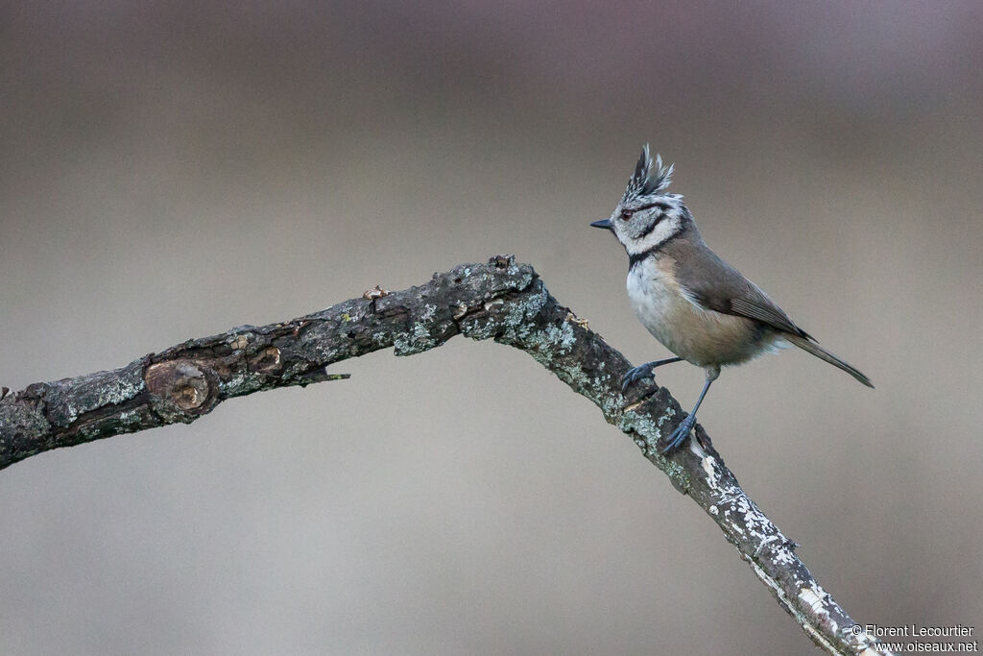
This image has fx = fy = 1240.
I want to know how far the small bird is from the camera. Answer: Roughly 17.0 inches.
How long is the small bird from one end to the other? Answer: Around 4.3 inches, longest side.
